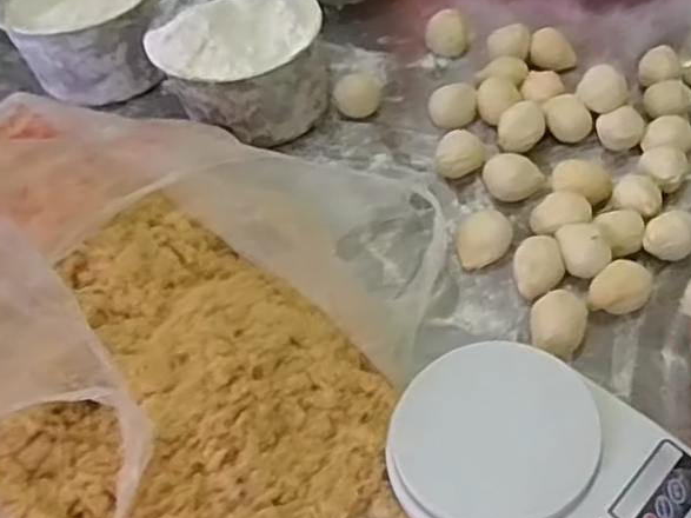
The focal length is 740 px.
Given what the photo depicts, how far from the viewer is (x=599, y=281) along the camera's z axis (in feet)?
1.79

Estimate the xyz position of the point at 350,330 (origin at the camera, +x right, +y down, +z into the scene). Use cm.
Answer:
(0.7, 5.2, 53.9)

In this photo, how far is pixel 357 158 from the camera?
0.72m

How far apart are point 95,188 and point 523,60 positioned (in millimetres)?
414

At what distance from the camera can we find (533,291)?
1.863 feet

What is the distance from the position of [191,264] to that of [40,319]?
4.23 inches

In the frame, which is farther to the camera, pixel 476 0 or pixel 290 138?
pixel 476 0

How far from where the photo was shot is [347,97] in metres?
0.74

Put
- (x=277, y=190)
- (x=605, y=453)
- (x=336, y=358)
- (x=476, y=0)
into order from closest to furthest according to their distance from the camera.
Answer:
(x=605, y=453) < (x=336, y=358) < (x=277, y=190) < (x=476, y=0)

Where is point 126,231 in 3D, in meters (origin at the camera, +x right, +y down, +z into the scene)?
(-0.147, -0.018, 0.574)

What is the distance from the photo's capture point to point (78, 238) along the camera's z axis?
0.57m

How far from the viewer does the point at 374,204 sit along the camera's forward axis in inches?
26.31

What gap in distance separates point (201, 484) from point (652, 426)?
0.29 m

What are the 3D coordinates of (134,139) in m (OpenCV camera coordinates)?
(-0.148, -0.087, 0.605)

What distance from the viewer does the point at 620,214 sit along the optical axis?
0.59m

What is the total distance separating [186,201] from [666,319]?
0.38m

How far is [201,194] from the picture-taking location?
0.59m

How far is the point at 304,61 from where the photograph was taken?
699 millimetres

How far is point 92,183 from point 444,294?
0.881 feet

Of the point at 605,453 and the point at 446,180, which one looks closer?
the point at 605,453

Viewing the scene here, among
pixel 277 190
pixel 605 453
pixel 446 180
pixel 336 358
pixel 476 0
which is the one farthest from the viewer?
pixel 476 0

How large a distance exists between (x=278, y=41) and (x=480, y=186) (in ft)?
0.71
